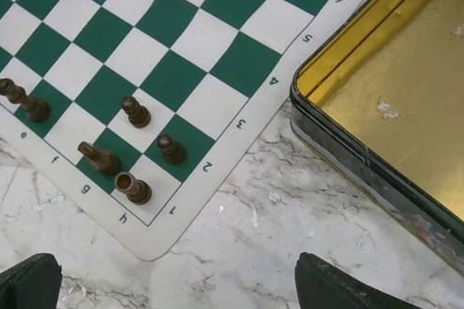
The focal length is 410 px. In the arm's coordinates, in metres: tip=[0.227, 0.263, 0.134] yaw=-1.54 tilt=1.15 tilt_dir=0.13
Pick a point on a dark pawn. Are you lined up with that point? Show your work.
Dark pawn: pixel (35, 106)
Going straight down, the gripper lands at: (224, 288)
Offset right in the image ≈ -0.134 m
Offset up in the image ≈ 0.134 m
Image right, in the arm's axes = (cos(yaw), sin(yaw)) = (cos(-1.54), sin(-1.54)) = (0.031, -1.000)
Image up, in the arm's axes = (-sin(yaw), cos(yaw)) = (1.000, 0.031)
Move = offset right × image right + offset up × image up = -0.134 × (0.031, -1.000) + 0.134 × (1.000, 0.031) = (0.130, 0.138) m
New position = tip + move = (0.227, 0.263) + (0.130, 0.138) = (0.357, 0.401) m
Distance to move = √(0.130² + 0.138²) = 0.190 m
Lined up (within 0.02 m)? 0.190 ≥ 0.02, so no
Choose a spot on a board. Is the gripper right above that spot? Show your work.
Board: pixel (197, 46)
Going straight down, the gripper lands at: (224, 288)
Offset right in the image ≈ -0.013 m
Offset up in the image ≈ 0.171 m
Image right, in the arm's axes = (cos(yaw), sin(yaw)) = (cos(-1.54), sin(-1.54)) = (0.031, -1.000)
Image up, in the arm's axes = (-sin(yaw), cos(yaw)) = (1.000, 0.031)
Move = offset right × image right + offset up × image up = -0.013 × (0.031, -1.000) + 0.171 × (1.000, 0.031) = (0.171, 0.018) m
New position = tip + move = (0.227, 0.263) + (0.171, 0.018) = (0.398, 0.281) m
Distance to move = √(0.171² + 0.018²) = 0.172 m
Lined up (within 0.02 m)? 0.172 ≥ 0.02, so no
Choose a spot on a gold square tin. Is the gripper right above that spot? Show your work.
Gold square tin: pixel (445, 82)
Going straight down, the gripper lands at: (224, 288)
Offset right in the image ≈ 0.143 m
Offset up in the image ≈ 0.120 m
Image right, in the arm's axes = (cos(yaw), sin(yaw)) = (cos(-1.54), sin(-1.54)) = (0.031, -1.000)
Image up, in the arm's axes = (-sin(yaw), cos(yaw)) = (1.000, 0.031)
Move = offset right × image right + offset up × image up = 0.143 × (0.031, -1.000) + 0.120 × (1.000, 0.031) = (0.124, -0.139) m
New position = tip + move = (0.227, 0.263) + (0.124, -0.139) = (0.351, 0.124) m
Distance to move = √(0.124² + (-0.139)²) = 0.186 m
Lined up (within 0.02 m)? 0.186 ≥ 0.02, so no
